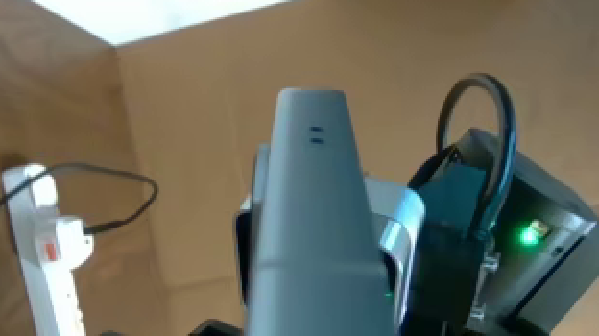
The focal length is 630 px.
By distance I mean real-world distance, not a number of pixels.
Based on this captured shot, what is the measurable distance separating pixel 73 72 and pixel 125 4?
118 mm

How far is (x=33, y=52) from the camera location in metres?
0.728

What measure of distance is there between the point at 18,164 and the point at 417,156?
584 mm

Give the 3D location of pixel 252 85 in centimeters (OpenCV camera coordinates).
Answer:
(-7.6, -13.2, 100.7)

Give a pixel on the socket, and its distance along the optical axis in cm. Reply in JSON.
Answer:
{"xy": [56, 277], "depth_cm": 60.8}

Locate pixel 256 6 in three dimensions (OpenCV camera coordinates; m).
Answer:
(-0.070, -0.257, 1.007)

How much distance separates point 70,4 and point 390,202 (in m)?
0.762

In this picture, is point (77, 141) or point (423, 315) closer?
point (423, 315)

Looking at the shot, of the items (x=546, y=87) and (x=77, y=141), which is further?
(x=546, y=87)

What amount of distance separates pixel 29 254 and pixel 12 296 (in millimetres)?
43

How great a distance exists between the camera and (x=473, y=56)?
968mm

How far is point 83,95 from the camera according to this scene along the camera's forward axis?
86.0 centimetres

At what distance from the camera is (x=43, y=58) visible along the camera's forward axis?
0.749 meters

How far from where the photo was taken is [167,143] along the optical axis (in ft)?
3.366

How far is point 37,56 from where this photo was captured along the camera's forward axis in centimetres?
73.8

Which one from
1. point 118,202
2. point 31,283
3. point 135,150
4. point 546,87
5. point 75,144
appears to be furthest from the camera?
point 135,150

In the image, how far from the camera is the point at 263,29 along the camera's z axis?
1.006 meters

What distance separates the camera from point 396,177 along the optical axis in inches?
38.70
